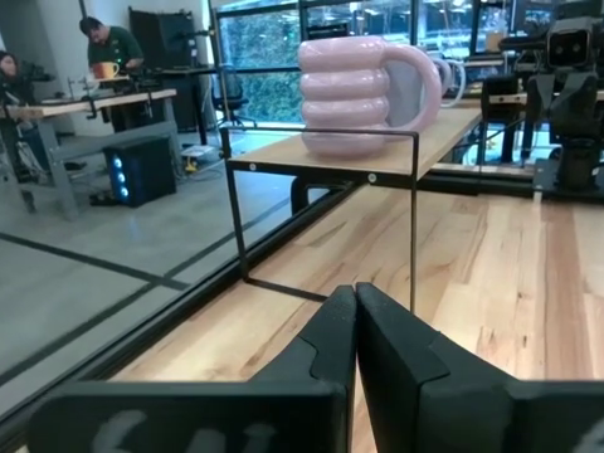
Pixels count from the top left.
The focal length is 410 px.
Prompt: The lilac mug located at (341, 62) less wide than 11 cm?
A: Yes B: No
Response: A: Yes

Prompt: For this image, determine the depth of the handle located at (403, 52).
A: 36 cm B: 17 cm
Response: A: 36 cm

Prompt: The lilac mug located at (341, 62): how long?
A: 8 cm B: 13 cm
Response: B: 13 cm

